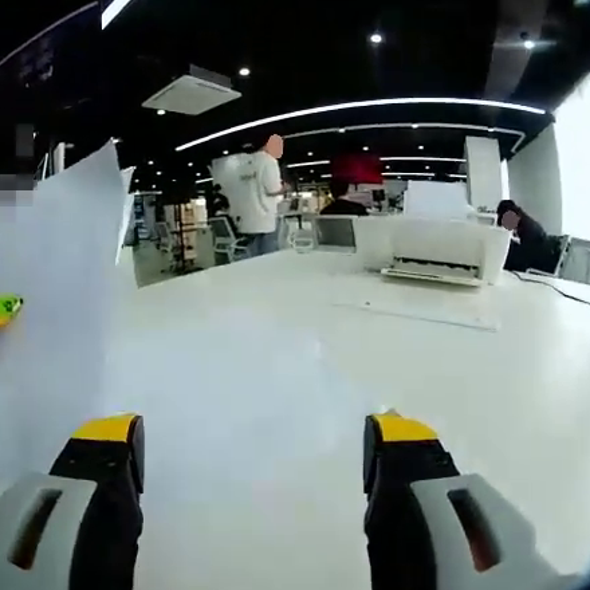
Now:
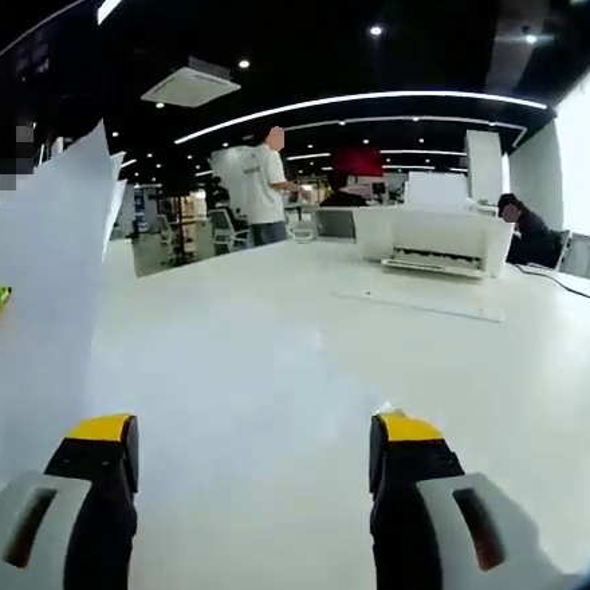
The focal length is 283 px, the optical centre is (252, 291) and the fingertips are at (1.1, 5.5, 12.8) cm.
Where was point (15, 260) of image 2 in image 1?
[23, 269]
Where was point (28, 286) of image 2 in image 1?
[37, 293]
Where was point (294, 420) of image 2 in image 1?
[295, 426]
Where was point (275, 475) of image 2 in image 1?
[277, 478]
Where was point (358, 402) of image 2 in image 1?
[356, 408]
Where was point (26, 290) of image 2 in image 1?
[35, 298]
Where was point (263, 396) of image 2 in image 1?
[265, 403]
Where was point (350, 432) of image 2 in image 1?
[348, 440]
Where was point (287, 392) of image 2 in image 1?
[288, 399]
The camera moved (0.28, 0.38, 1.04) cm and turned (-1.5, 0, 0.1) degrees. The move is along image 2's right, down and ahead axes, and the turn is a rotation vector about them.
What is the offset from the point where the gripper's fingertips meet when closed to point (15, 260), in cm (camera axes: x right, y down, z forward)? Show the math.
Same point in image 1: (23, 269)
Lens distortion: too large to triangulate
Depth by eye ≈ 14.9 cm
Right of the camera ≈ -17.0 cm
Down from the camera ≈ -2.2 cm
Offset = (right, down, depth) − fingertips = (-17.0, -2.2, 14.9) − (1.1, 5.5, 12.8) = (-18.1, -7.7, 2.1) cm
Would the fingertips close on that exact spot? no
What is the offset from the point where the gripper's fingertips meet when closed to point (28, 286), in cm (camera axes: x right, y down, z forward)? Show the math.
Same point in image 1: (37, 293)
Lens distortion: too large to triangulate
Depth by eye ≈ 14.5 cm
Right of the camera ≈ -14.9 cm
Down from the camera ≈ -0.3 cm
Offset = (right, down, depth) − fingertips = (-14.9, -0.3, 14.5) − (1.1, 5.5, 12.8) = (-16.0, -5.8, 1.7) cm
Would the fingertips close on that exact spot? no
